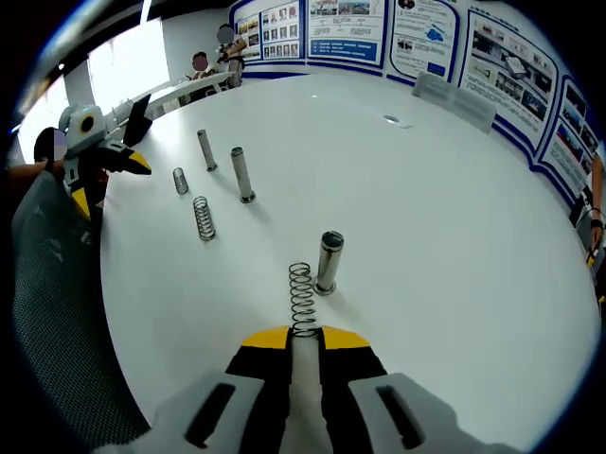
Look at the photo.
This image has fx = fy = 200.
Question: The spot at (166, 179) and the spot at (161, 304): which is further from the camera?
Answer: the spot at (166, 179)

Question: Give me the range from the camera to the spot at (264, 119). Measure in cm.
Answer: 35.0 centimetres

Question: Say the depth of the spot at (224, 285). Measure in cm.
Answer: 14.3 centimetres

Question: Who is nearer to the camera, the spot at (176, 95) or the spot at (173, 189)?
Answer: the spot at (173, 189)

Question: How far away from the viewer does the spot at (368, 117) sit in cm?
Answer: 37.0 centimetres

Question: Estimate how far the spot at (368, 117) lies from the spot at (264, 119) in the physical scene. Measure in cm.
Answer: 22.3 centimetres

